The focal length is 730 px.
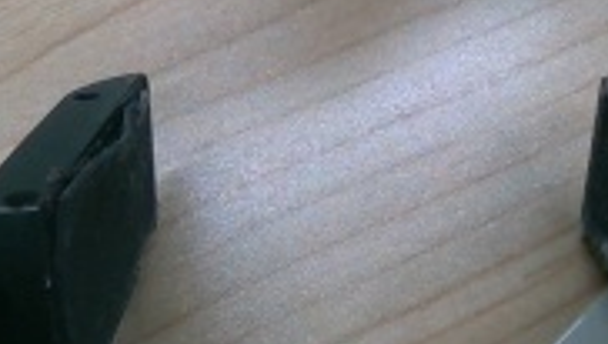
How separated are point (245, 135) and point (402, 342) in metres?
0.038

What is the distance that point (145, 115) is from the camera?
0.090m

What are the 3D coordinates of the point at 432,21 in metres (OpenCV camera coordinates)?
(0.022, -0.026, 0.122)

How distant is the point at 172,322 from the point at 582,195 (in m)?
0.062

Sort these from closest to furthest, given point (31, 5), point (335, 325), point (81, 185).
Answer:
point (81, 185) < point (335, 325) < point (31, 5)

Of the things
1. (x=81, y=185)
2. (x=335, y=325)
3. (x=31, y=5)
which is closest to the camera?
(x=81, y=185)

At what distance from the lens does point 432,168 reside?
11.1 cm

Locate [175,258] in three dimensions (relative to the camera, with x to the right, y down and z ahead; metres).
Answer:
(-0.018, 0.012, 0.105)

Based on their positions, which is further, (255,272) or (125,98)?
(255,272)

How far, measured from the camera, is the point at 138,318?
102 mm

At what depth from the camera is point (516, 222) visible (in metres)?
0.108

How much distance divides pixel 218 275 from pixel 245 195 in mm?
12

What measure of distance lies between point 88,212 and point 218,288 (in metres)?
0.035

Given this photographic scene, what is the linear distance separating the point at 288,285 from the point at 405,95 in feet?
0.117

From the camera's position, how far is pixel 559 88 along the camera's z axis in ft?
0.382

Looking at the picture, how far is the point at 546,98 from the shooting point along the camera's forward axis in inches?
4.55

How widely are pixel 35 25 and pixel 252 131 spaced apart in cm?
4.3

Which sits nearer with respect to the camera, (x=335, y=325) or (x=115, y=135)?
(x=115, y=135)

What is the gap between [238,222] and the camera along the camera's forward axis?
10.7 centimetres

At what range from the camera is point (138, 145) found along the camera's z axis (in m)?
0.086

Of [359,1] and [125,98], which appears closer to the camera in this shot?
[125,98]

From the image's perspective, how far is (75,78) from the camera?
0.117 m

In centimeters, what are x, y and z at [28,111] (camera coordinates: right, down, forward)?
(-4.4, -1.0, 11.4)
